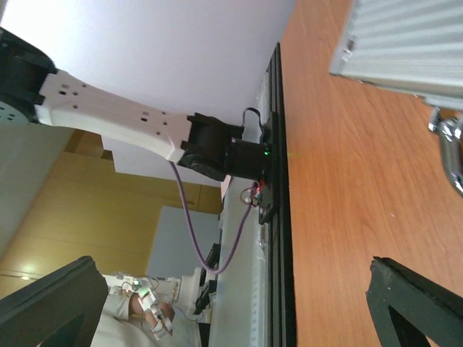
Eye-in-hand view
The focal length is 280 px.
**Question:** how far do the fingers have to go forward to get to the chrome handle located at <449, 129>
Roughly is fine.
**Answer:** 45 mm more.

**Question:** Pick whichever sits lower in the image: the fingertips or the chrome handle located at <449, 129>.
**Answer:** In the image, the fingertips appear lower than the chrome handle located at <449, 129>.

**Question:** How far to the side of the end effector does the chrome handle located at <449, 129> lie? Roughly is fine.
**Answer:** Something like 90 mm to the right.

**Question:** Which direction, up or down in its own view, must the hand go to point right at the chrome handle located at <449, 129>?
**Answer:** Go up.

